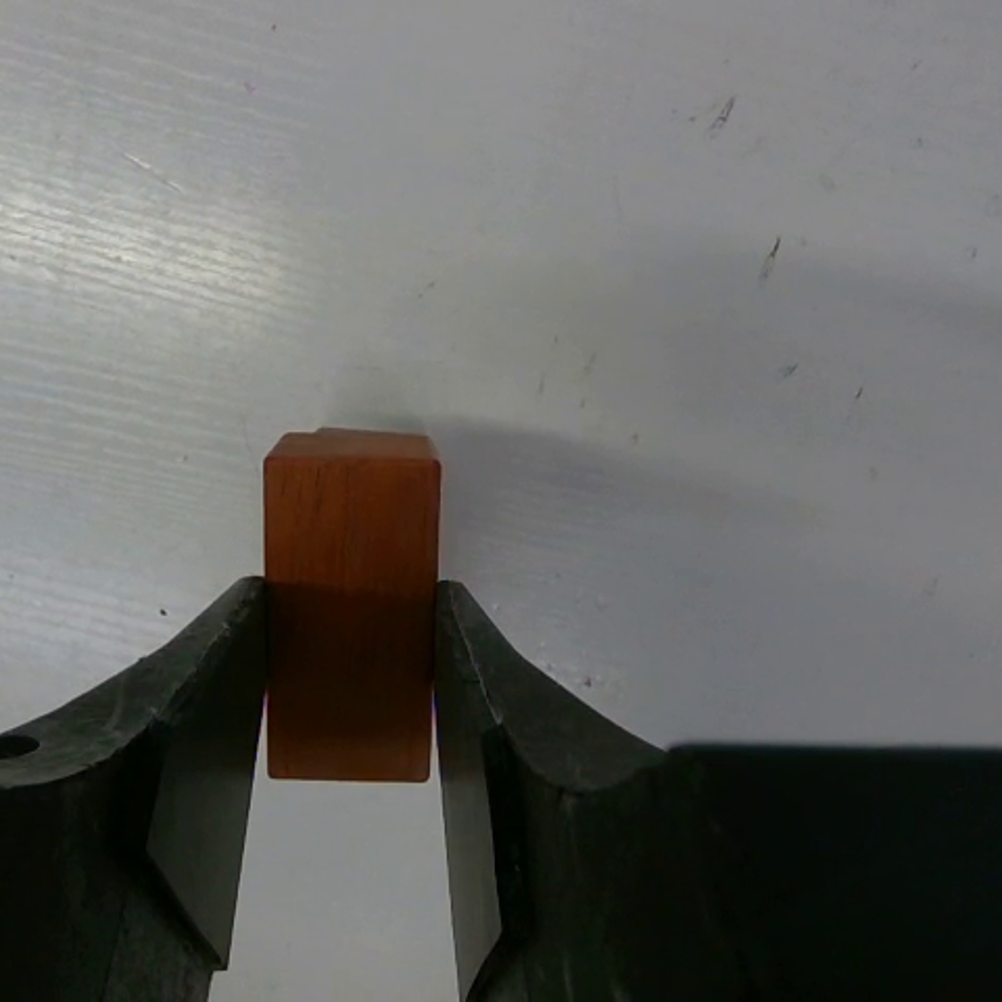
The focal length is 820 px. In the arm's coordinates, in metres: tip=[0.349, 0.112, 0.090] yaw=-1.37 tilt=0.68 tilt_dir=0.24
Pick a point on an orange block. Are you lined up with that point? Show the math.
Orange block: pixel (353, 525)
Where the gripper would land if lowered vertically: (349, 600)
Offset right in the image ≈ 0.001 m
Offset up in the image ≈ 0.016 m
Image right, in the arm's axes = (cos(yaw), sin(yaw)) = (cos(-1.37), sin(-1.37)) = (0.199, -0.980)
Image up, in the arm's axes = (-sin(yaw), cos(yaw)) = (0.980, 0.199)
Move = offset right × image right + offset up × image up = 0.001 × (0.199, -0.980) + 0.016 × (0.980, 0.199) = (0.016, 0.002) m
Target = tip + move = (0.349, 0.112) + (0.016, 0.002) = (0.365, 0.114) m
Length of the move = √(0.016² + 0.002²) = 0.016 m
Lined up (within 0.02 m)? 0.016 < 0.02, so yes
